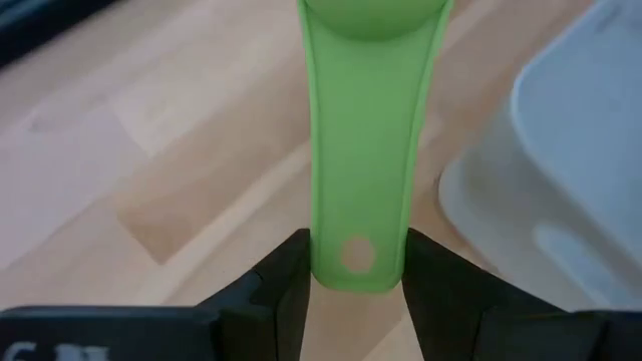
range to the green plastic measuring cup at [366, 140] from gripper tips (meters): 0.035
